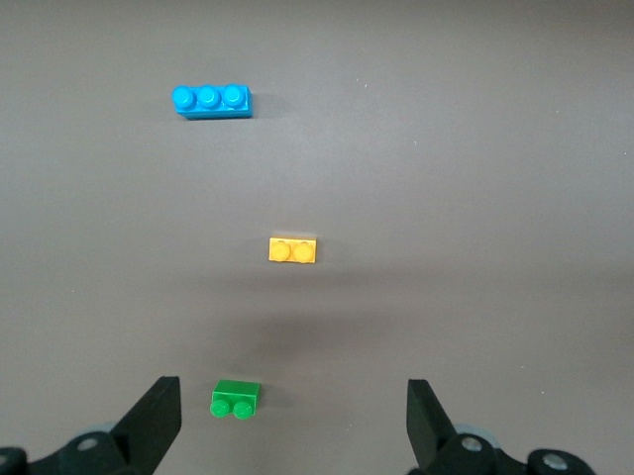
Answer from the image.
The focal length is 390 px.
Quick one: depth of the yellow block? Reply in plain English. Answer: Looks like 516 millimeters.
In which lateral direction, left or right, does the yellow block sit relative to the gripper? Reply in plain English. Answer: left
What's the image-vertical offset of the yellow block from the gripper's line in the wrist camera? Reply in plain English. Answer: Approximately 20 millimeters up.
